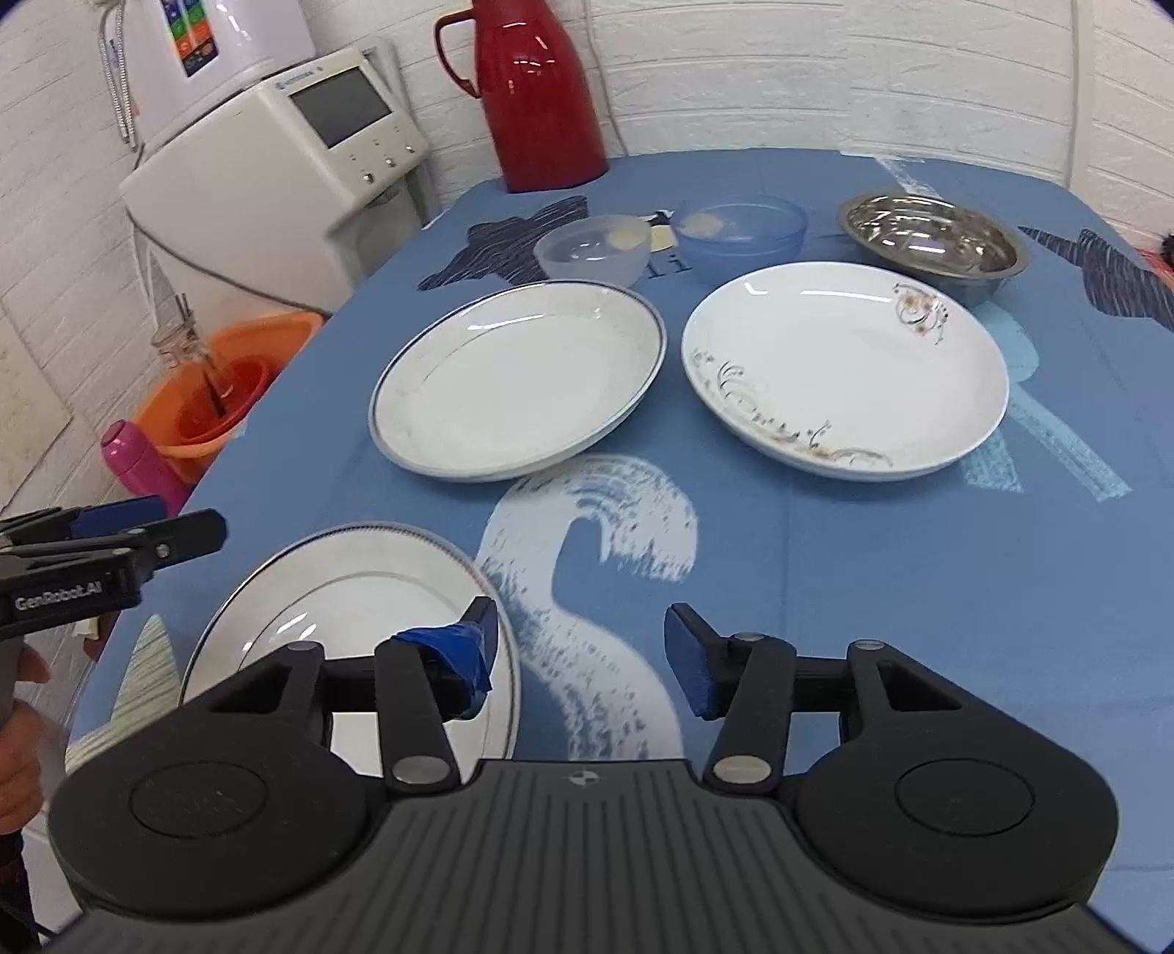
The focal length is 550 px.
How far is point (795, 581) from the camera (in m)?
0.215
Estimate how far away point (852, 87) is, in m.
0.513
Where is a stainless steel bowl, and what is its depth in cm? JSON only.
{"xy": [932, 239], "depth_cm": 33.3}
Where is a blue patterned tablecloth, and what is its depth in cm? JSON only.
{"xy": [844, 588], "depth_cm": 20.8}
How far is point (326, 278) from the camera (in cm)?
65.8
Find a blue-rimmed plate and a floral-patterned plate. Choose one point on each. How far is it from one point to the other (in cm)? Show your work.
Blue-rimmed plate: at (522, 382), depth ≈ 33.4 cm
Floral-patterned plate: at (844, 375), depth ≈ 28.4 cm
Offset in the image plane ≈ 18.7 cm
Depth offset = 33.4 − 28.4 = 5.0 cm
Straight-line distance = √(offset in the image plane² + depth offset²) = √(18.7² + 5.0²) = 19.4 cm
